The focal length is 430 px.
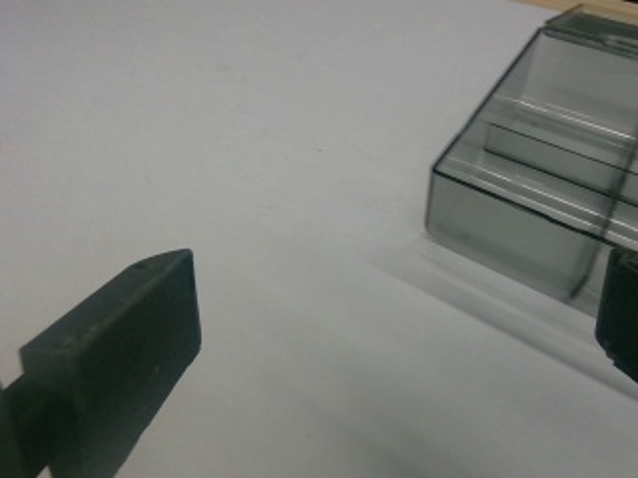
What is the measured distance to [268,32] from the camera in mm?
322

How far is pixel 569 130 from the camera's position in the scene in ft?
0.718

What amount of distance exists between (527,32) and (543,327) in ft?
0.760

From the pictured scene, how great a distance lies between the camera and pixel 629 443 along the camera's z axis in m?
0.130

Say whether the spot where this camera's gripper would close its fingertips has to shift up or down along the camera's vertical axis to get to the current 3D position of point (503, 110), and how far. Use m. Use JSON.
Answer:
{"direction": "up", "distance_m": 0.069}

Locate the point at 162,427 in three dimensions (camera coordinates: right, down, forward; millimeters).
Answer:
(-52, 64, 151)

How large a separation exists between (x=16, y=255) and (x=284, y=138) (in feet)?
0.452

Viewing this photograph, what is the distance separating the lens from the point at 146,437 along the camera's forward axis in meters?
0.149

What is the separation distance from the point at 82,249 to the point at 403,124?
173 mm

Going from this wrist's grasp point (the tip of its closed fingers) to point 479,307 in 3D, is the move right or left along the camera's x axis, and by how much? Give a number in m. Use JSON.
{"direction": "right", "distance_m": 0.044}

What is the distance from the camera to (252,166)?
23.0 centimetres

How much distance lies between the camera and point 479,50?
28.1 centimetres

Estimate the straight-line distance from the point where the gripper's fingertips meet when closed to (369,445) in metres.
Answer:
0.067

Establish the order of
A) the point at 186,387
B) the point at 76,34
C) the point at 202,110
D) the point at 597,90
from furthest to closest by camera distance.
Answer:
1. the point at 76,34
2. the point at 202,110
3. the point at 597,90
4. the point at 186,387

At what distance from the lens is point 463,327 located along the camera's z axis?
6.34 inches

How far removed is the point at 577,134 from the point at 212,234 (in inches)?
7.58

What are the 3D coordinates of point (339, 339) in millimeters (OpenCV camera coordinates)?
(8, 38, 164)

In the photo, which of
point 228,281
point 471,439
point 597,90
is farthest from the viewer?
point 597,90

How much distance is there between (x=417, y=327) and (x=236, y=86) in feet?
0.645

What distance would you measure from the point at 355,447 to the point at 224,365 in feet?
0.183

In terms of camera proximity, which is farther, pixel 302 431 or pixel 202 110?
pixel 202 110

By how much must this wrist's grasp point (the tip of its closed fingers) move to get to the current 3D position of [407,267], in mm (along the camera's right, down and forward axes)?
(19, 6, 69)

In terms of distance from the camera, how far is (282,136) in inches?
9.58

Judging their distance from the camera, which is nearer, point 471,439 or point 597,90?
point 471,439

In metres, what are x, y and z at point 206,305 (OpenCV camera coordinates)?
(-0.045, 0.027, 0.180)

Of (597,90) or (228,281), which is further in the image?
(597,90)

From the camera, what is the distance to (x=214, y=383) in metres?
0.159
